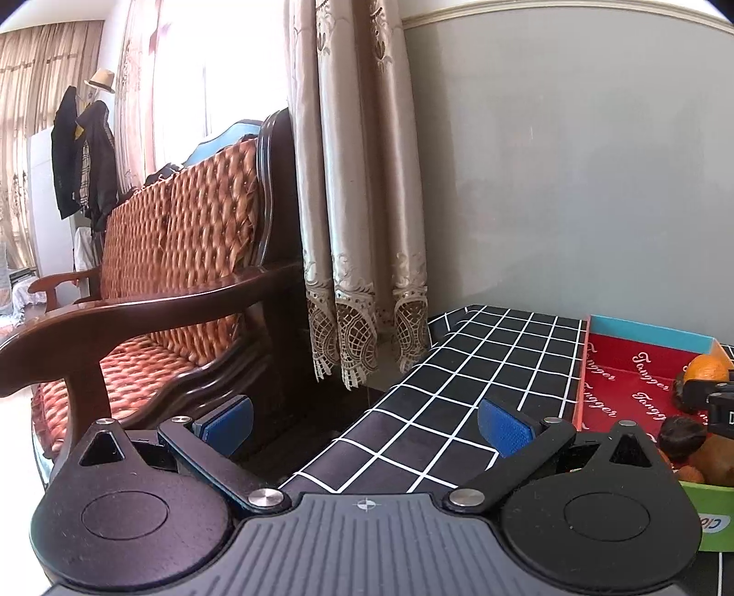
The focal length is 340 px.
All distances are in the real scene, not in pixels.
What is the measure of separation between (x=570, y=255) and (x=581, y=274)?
0.115 feet

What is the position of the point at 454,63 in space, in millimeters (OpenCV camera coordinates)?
(152, -443, 465)

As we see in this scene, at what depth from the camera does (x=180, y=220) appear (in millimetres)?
809

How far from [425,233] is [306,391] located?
1.265ft

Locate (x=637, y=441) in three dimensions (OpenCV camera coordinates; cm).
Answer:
(7.6, 3.5, 7.0)

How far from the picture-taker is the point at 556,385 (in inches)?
11.89

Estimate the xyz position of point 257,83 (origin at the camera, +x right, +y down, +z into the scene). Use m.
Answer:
(-0.340, -0.719, 0.840)

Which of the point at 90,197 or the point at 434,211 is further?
the point at 90,197

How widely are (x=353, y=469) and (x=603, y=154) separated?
0.535m

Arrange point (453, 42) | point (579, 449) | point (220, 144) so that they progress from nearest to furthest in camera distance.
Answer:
point (579, 449) → point (453, 42) → point (220, 144)

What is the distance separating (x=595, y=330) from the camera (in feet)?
1.026

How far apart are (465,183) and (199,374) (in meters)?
0.574

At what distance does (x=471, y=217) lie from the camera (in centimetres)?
54.9

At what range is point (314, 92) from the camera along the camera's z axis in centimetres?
45.8

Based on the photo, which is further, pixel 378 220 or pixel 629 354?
pixel 378 220

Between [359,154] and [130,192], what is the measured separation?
1.423 meters

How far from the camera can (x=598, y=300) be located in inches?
18.05

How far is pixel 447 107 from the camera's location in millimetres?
504

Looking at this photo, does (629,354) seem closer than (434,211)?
Yes

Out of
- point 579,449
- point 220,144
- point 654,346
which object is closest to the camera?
point 579,449

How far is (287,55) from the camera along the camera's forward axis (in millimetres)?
478

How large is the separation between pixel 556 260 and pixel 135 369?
0.920m

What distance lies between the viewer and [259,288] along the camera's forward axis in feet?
1.828
